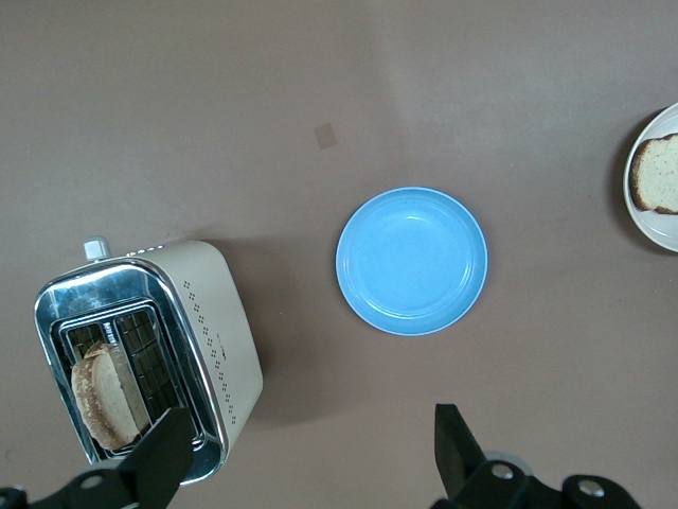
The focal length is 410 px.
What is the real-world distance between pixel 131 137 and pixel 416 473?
0.64m

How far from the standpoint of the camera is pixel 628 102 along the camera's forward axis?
0.53 m

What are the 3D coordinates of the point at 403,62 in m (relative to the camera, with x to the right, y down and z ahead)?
(0.079, -0.255, 0.529)

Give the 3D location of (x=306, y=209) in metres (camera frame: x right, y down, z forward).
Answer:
(-0.049, -0.068, 0.562)

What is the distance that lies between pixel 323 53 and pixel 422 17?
133mm

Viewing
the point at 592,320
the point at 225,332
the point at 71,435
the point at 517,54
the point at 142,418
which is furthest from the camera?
the point at 71,435

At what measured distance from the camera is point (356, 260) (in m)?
0.56

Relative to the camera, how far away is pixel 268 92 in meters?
0.54

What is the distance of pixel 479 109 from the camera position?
0.53 meters

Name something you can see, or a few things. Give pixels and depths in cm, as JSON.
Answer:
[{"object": "toaster", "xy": [212, 339], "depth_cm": 45.0}]

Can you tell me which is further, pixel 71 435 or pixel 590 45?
pixel 71 435

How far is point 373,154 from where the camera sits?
0.55 metres

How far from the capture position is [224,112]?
21.59 inches

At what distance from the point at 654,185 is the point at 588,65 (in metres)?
0.17

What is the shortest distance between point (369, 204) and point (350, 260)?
0.261ft

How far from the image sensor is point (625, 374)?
1.894ft

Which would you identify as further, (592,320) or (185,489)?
(185,489)

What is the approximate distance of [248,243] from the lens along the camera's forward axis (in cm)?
57.3
